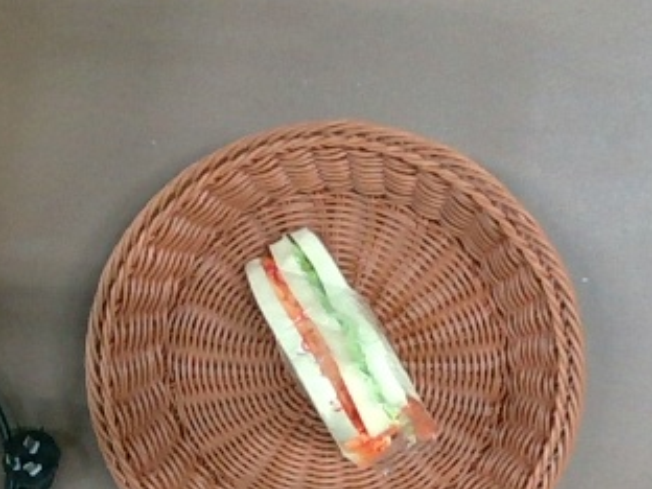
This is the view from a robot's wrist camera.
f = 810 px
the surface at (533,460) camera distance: 46.9 cm.
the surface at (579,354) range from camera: 46.0 cm.
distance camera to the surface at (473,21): 51.4 cm.
